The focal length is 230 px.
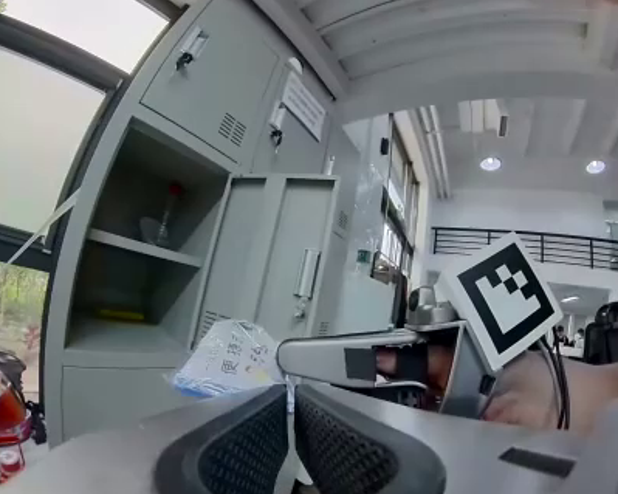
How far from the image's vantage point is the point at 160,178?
640 mm

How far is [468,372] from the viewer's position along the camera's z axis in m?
0.10

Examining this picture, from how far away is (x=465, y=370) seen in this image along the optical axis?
106 mm

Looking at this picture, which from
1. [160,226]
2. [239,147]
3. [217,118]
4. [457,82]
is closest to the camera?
[217,118]

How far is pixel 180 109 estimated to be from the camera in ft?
1.32

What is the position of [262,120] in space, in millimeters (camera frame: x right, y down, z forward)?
(-118, -344, 587)

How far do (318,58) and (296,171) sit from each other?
53.43 inches

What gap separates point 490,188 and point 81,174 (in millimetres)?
7790

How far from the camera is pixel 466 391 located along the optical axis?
0.335 ft

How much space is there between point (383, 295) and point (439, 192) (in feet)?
20.38

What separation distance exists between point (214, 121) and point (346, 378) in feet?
1.80

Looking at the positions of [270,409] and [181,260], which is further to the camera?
[181,260]

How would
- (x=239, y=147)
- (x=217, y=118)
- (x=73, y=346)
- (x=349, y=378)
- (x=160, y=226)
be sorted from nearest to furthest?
(x=349, y=378) < (x=73, y=346) < (x=217, y=118) < (x=239, y=147) < (x=160, y=226)

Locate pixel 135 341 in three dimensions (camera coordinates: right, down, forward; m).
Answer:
(-0.367, 0.196, 0.392)

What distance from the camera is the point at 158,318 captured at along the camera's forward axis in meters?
0.58

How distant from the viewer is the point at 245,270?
1.455 feet

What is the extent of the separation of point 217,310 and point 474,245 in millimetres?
6926

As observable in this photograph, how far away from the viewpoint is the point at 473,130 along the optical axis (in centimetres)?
428.3

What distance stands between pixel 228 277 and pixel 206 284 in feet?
0.19

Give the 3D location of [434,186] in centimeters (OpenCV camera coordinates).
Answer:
(348.7, -171.4, 617.6)

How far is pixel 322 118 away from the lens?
82.7 centimetres

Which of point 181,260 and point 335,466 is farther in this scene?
point 181,260

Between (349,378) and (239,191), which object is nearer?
(349,378)
